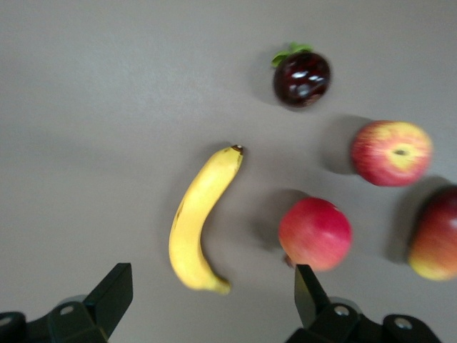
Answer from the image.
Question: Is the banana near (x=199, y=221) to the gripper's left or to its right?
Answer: left

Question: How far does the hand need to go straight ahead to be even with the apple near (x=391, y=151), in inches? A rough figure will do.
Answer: around 5 in

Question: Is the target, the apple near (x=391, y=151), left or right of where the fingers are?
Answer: right

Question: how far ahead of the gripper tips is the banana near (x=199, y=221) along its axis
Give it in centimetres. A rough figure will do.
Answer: around 16 cm

